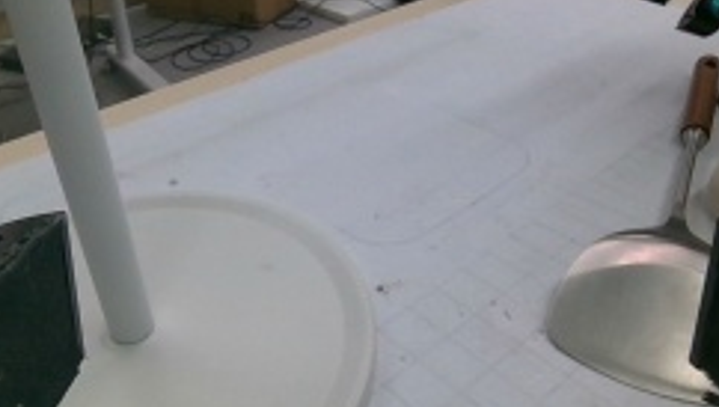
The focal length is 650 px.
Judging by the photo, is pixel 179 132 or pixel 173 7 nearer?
pixel 179 132

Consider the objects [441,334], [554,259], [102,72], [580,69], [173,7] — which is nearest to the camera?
[441,334]

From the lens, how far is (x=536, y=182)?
385mm

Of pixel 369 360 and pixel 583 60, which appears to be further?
pixel 583 60

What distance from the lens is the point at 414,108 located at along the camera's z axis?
0.466 m

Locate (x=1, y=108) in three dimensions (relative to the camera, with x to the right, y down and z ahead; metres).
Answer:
(-1.083, -0.287, 1.880)

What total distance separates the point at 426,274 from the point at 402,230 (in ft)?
0.123

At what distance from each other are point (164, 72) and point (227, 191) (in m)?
1.830

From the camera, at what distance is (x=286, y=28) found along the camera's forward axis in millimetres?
2384

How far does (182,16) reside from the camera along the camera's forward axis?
8.159 ft

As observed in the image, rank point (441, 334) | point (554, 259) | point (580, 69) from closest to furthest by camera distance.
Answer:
point (441, 334) < point (554, 259) < point (580, 69)

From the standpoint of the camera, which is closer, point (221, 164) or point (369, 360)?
point (369, 360)

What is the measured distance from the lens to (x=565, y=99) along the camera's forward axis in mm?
475

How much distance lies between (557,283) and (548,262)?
0.59 inches

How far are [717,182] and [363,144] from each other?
20.2cm

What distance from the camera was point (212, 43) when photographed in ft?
7.512

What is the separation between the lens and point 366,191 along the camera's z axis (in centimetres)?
37.9

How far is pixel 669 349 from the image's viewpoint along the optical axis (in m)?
0.280

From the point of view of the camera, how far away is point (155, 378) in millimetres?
251

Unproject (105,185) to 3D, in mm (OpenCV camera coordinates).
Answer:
(-90, -6, 223)

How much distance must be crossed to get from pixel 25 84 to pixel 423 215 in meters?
2.023

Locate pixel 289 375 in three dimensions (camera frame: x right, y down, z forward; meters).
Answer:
(-0.028, 0.068, 0.253)

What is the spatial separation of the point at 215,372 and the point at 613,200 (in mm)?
241
